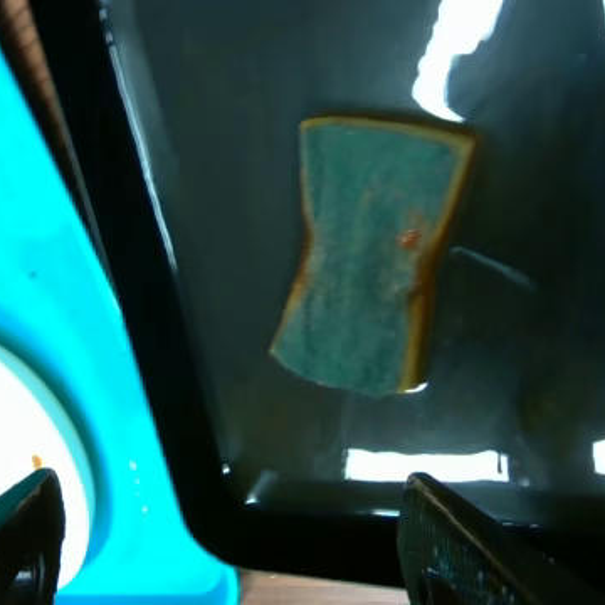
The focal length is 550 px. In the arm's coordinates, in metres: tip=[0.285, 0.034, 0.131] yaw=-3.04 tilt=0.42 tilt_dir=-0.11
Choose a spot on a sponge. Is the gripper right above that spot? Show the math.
Sponge: pixel (385, 168)
Spot straight below the gripper: (360, 301)
Gap right in the image ≈ 0.005 m
Gap up in the image ≈ 0.047 m
Image right, in the arm's axes = (cos(yaw), sin(yaw)) = (cos(-3.04), sin(-3.04)) = (-0.995, -0.101)
Image up, in the arm's axes = (-sin(yaw), cos(yaw)) = (0.101, -0.995)
Move = gap right * image right + gap up * image up = 0.005 * (-0.995, -0.101) + 0.047 * (0.101, -0.995) = (0.000, -0.047) m
New position = tip + move = (0.285, 0.034) + (0.000, -0.047) = (0.285, -0.013) m
Distance to move = sqrt(0.000^2 + (-0.047)^2) = 0.047 m
Lined up (within 0.02 m)? 0.047 >= 0.02, so no
